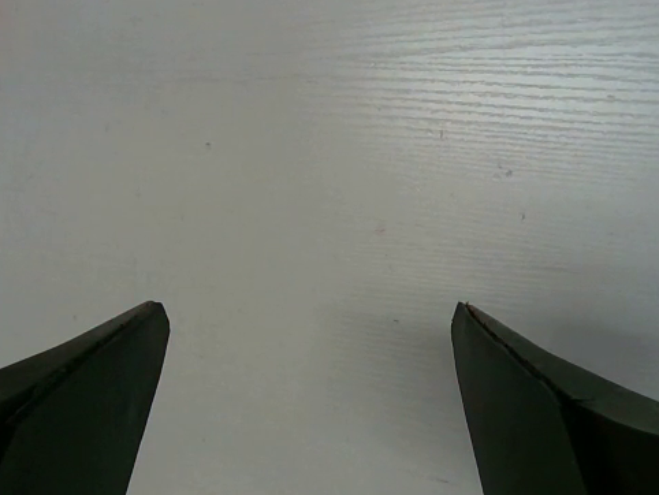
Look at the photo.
(1) Distance of point (x=300, y=172) from the lens, in mm?
Solution: Around 322 mm.
(2) Work out how far point (x=391, y=111) is from the camera's viewpoint. (in mm)
Solution: The depth is 294 mm.
(3) How far does the camera sit from point (x=364, y=378), in mm?
Solution: Looks like 321 mm.
(4) Find the distance between point (x=338, y=319) and the camera. (in mm)
Solution: About 323 mm.
(5) Give me the depth of point (x=129, y=226). (in mm)
Solution: I'd say 385 mm.
